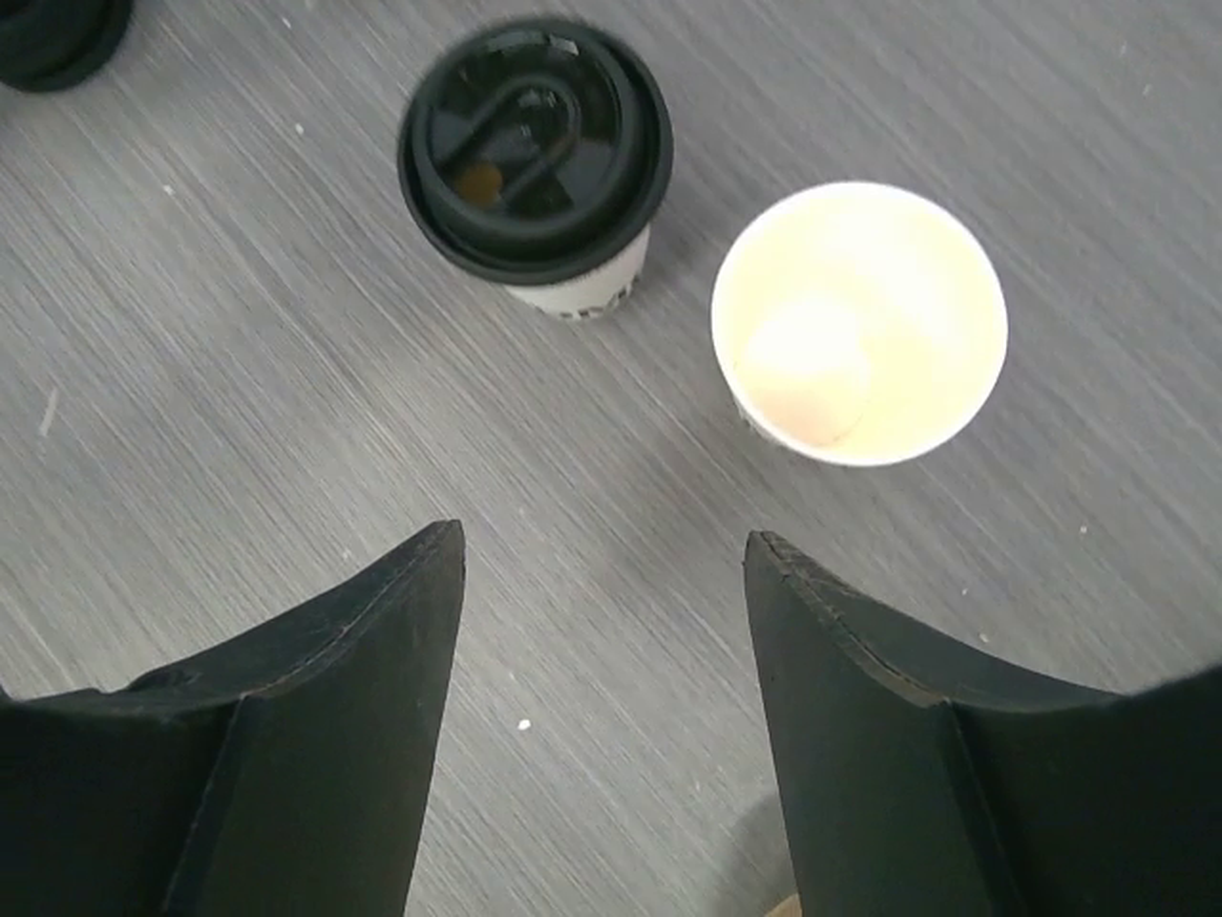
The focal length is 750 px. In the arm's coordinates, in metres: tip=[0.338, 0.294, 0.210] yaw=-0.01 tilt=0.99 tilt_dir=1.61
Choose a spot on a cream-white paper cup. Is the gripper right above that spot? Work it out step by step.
Cream-white paper cup: at (860, 304)
Where the gripper would land: (638, 547)
Offset right in the picture ~ 0.093 m
Offset up in the picture ~ 0.099 m
Picture right, in the arm's axes = (cos(yaw), sin(yaw)) = (cos(-0.01), sin(-0.01)) = (1.000, -0.010)
Picture up, in the arm's axes = (-sin(yaw), cos(yaw)) = (0.010, 1.000)
Move = offset right * picture right + offset up * picture up = 0.093 * (1.000, -0.010) + 0.099 * (0.010, 1.000) = (0.094, 0.098) m
Target = tip + move = (0.338, 0.294) + (0.094, 0.098) = (0.432, 0.392) m
Distance to move = sqrt(0.094**2 + 0.098**2) = 0.136 m
Lined up (within 0.02 m)? 0.136 >= 0.02, so no
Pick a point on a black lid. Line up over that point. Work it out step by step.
Black lid: at (527, 132)
Where the gripper would land: (638, 547)
Offset right in the picture ~ -0.028 m
Offset up in the picture ~ 0.128 m
Picture right, in the arm's axes = (cos(yaw), sin(yaw)) = (cos(-0.01), sin(-0.01)) = (1.000, -0.010)
Picture up, in the arm's axes = (-sin(yaw), cos(yaw)) = (0.010, 1.000)
Move = offset right * picture right + offset up * picture up = -0.028 * (1.000, -0.010) + 0.128 * (0.010, 1.000) = (-0.027, 0.128) m
Target = tip + move = (0.338, 0.294) + (-0.027, 0.128) = (0.311, 0.422) m
Distance to move = sqrt((-0.027)**2 + 0.128**2) = 0.131 m
Lined up to begin with (within 0.02 m)? 0.131 >= 0.02, so no
